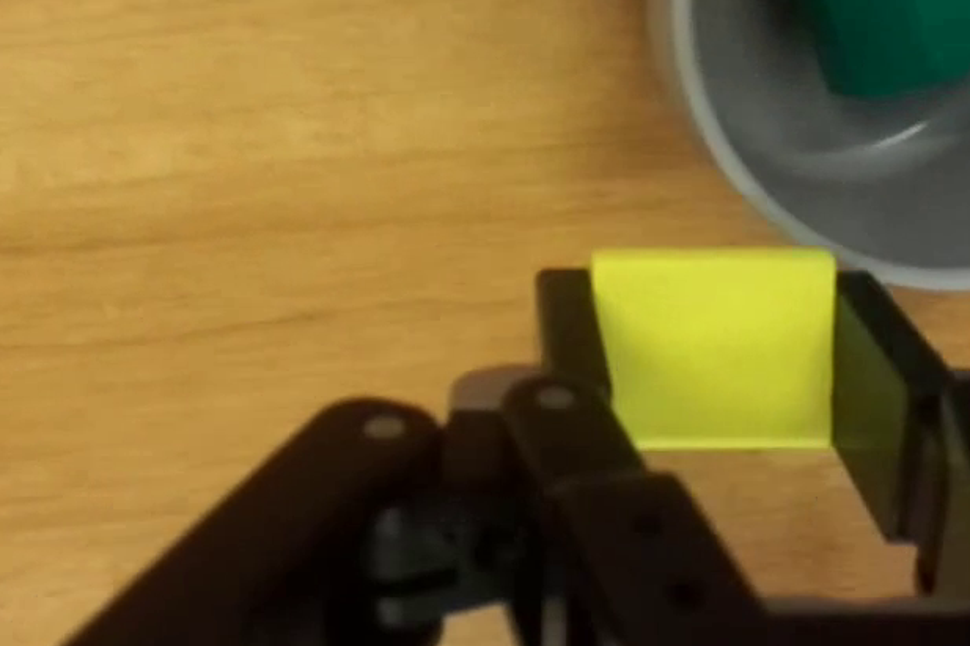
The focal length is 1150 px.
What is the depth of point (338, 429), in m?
0.118
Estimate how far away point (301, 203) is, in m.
0.222
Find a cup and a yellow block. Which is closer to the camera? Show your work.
Cup: at (969, 181), depth ≈ 20.3 cm
Yellow block: at (711, 315), depth ≈ 15.9 cm
Comparison: 15.9 < 20.3
Answer: yellow block
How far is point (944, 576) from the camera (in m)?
0.118
